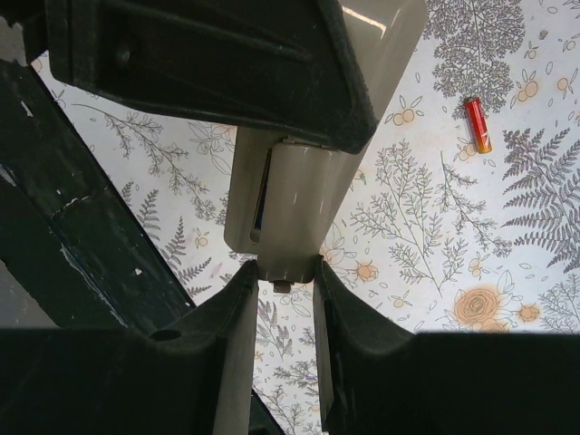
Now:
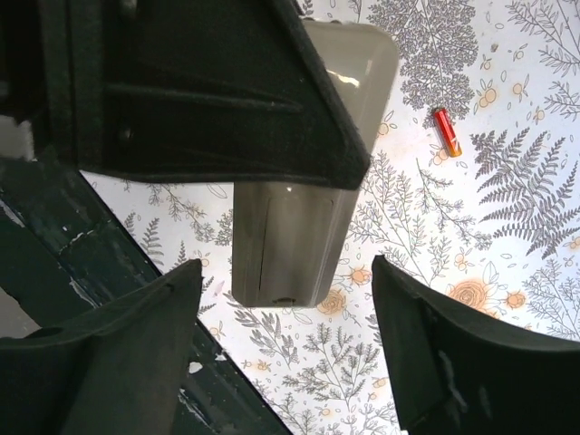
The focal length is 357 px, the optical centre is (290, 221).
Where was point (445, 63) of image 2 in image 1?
[485, 48]
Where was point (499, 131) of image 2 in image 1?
[536, 130]
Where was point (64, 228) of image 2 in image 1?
[58, 192]
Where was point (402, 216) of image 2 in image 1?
[419, 212]
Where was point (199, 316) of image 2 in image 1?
[193, 297]
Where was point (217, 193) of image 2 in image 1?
[222, 168]
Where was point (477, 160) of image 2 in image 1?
[507, 160]
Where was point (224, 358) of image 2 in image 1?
hidden
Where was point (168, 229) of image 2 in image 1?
[167, 203]
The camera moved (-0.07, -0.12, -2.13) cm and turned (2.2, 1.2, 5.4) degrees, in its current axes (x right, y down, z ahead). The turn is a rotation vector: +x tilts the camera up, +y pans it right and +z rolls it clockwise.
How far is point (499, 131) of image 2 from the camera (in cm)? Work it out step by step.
Match in image 1: (536, 130)
Lens distortion: small
Without the rotation = (536, 130) rotated by (-2.2, -1.2, -5.4) degrees = (514, 124)
Disparity in x = 514 − 499 = 15 px
Pixels from centre = 514 − 290 = 224 px
Depth = (focal length × move right − pixels from centre × move ahead) ÷ disparity = (357 × (-0.07) − 224 × (-2.13)) ÷ 15 = (-24.99 − (-477.12)) ÷ 15 = 452.13 ÷ 15 = 30.1 cm
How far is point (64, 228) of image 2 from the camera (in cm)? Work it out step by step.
Match in image 1: (58, 192)
Lens distortion: small
Without the rotation = (58, 192) rotated by (-2.2, -1.2, -5.4) degrees = (46, 228)
Disparity in x = 46 − 64 = -18 px
Pixels from centre = 46 − 290 = -244 px
Depth = (focal length × move right − pixels from centre × move ahead) ÷ disparity = (357 × (-0.07) − (-244) × (-2.13)) ÷ (-18) = (-24.99 − 519.72) ÷ (-18) = -544.71 ÷ (-18) = 30.3 cm
